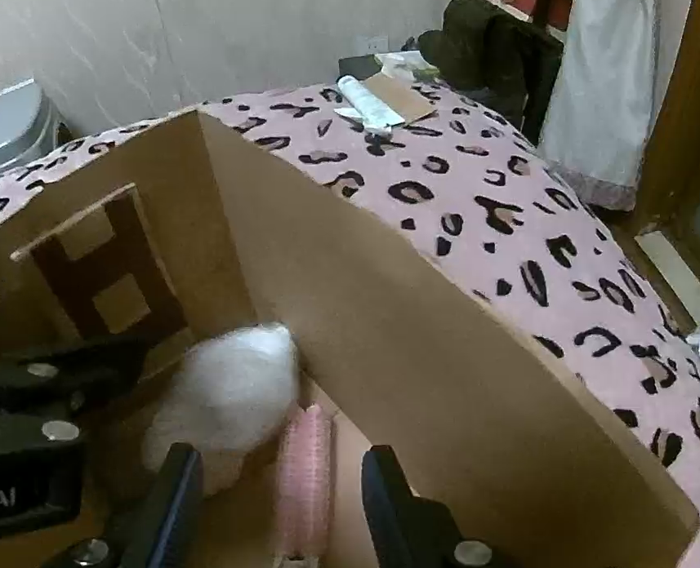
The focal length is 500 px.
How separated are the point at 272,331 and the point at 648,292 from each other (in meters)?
0.341

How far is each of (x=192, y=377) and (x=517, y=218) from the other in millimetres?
294

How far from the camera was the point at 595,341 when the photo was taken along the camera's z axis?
318 millimetres

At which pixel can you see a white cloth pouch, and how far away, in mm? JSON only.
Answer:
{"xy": [229, 405], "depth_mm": 223}

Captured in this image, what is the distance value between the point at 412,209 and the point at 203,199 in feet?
0.704

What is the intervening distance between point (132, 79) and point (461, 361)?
1144 millimetres

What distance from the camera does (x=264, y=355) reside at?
24.1 centimetres

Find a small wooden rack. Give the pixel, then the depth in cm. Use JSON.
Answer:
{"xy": [110, 282], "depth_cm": 20.8}

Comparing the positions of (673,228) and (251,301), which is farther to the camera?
(673,228)

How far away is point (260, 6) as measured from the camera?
39.96 inches

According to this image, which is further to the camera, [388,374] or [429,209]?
[429,209]

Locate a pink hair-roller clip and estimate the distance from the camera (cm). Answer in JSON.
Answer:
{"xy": [306, 486], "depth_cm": 23.6}

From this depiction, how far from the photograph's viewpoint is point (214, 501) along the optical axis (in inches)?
9.64

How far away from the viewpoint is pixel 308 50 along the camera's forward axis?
1.135m

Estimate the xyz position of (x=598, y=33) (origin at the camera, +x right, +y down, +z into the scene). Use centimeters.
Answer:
(55.2, -54.2, 89.8)

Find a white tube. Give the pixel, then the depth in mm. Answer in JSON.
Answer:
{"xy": [372, 107], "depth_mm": 520}

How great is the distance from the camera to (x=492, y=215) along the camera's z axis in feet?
1.324

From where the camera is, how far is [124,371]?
133 mm

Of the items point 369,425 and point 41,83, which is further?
point 41,83

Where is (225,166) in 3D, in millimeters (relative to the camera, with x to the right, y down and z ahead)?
(-52, -51, 206)

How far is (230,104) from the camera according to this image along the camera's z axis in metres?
0.555
